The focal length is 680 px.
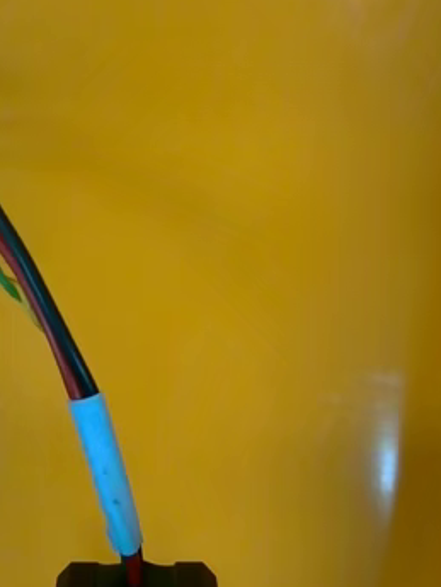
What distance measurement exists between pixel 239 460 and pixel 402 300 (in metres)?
0.052

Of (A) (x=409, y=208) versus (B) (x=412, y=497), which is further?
(B) (x=412, y=497)

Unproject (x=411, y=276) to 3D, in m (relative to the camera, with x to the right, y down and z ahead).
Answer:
(0.039, -0.004, 0.144)

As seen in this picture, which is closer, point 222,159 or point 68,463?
point 222,159

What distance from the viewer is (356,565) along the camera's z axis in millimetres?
176

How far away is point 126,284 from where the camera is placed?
0.141 metres

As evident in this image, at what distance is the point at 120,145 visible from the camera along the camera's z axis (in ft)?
0.423

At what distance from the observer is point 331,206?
13.7 centimetres

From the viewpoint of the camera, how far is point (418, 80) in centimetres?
12.8

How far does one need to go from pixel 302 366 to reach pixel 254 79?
0.206ft

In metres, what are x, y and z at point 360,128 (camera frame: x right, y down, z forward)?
(0.026, -0.032, 0.131)

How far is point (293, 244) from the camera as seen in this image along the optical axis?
0.140 meters

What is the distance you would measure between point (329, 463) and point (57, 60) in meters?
0.108

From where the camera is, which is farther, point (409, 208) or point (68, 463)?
point (68, 463)

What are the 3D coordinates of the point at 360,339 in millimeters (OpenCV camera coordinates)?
(30, 10, 150)

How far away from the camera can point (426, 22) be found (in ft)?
0.407

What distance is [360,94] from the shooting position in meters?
0.128

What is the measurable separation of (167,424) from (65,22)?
3.51 inches

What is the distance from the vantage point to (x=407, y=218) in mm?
139

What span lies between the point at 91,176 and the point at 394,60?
2.41 inches

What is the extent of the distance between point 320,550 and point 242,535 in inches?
0.79
